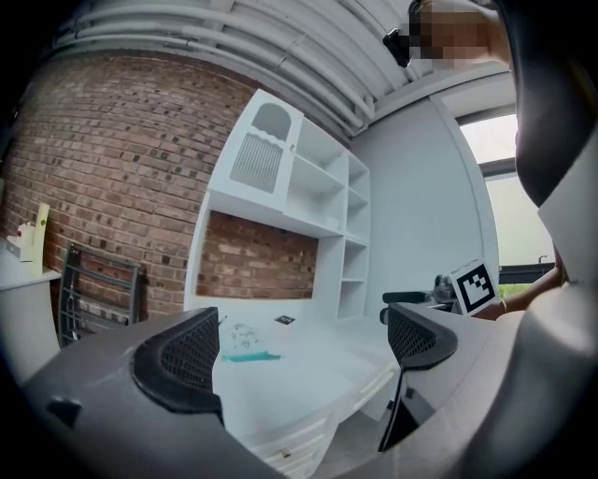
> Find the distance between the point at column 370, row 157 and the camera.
Close to 1.283 meters.
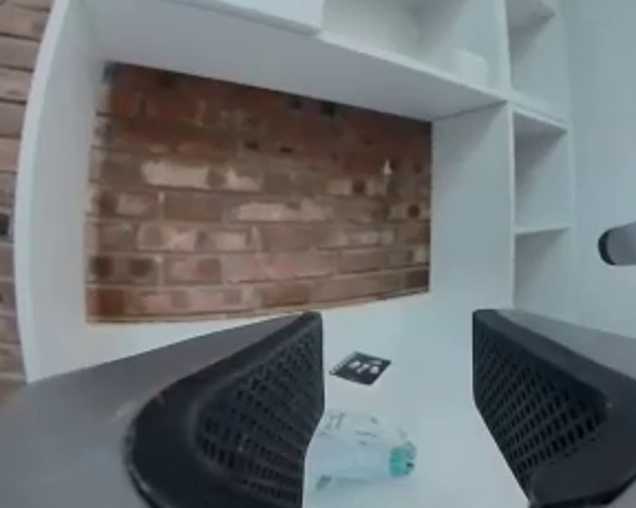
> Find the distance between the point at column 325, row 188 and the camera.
Close to 0.740 meters.
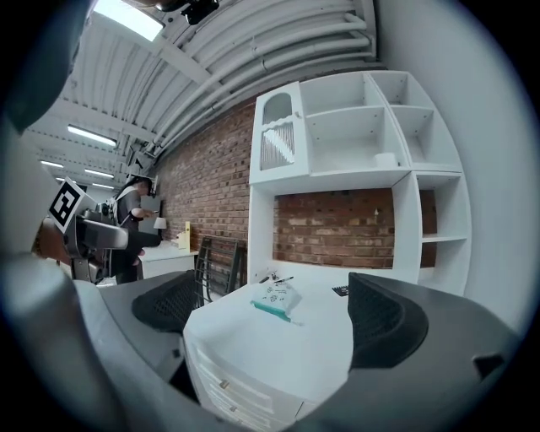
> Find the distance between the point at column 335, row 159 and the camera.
Close to 0.668 meters.
